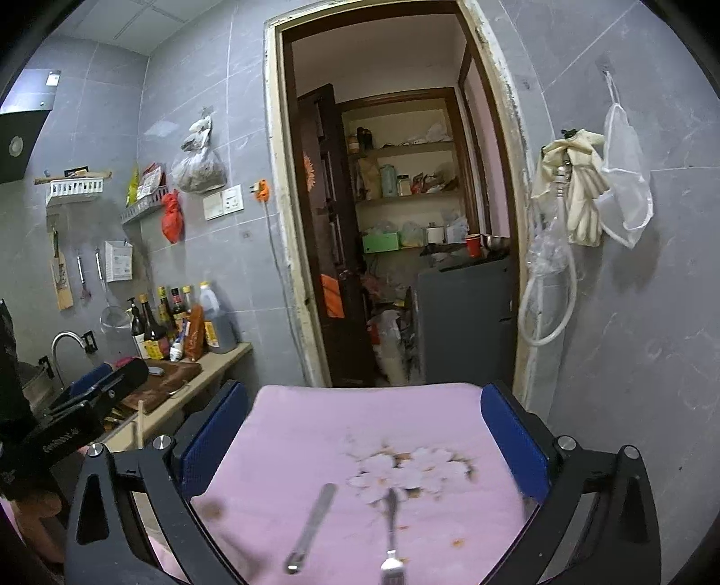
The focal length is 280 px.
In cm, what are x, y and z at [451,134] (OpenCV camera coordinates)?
(64.8, -123.3, 166.9)

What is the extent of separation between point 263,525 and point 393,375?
5.356 ft

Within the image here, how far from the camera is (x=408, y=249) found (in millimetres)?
1992

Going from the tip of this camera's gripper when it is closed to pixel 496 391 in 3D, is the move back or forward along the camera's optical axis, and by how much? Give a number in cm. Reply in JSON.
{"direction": "back", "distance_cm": 3.4}

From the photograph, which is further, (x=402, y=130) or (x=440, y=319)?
(x=402, y=130)

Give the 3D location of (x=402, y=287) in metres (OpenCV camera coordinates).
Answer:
(0.298, -0.116, 2.008)

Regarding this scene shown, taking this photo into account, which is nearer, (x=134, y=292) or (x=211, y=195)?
(x=211, y=195)

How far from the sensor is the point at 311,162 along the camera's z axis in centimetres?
149.9

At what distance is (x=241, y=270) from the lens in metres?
0.87

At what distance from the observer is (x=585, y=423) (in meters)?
0.52

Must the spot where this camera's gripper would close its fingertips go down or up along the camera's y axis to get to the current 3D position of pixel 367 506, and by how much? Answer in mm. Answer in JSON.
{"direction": "down", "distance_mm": 239}

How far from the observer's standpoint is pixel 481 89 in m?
1.07

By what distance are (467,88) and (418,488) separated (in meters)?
2.04

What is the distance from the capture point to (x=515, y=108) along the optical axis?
563mm

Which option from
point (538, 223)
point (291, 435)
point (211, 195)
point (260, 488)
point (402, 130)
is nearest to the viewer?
point (260, 488)

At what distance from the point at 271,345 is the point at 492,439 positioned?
0.77m

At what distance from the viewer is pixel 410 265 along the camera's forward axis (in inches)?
79.35

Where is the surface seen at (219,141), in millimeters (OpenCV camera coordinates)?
(-497, -565, 753)

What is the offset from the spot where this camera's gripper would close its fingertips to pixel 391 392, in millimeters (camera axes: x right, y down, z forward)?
(59, 148, 425)

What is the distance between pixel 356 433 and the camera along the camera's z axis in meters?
0.46

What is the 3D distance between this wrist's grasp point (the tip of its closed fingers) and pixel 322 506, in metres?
0.31

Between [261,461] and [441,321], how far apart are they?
94.2 centimetres

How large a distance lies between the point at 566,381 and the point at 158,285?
5.256 feet

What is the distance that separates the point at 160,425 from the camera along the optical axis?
502mm

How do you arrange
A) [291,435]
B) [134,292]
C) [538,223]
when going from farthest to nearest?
[134,292], [538,223], [291,435]

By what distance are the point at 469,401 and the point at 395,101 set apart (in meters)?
2.05

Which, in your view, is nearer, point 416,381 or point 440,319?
point 440,319
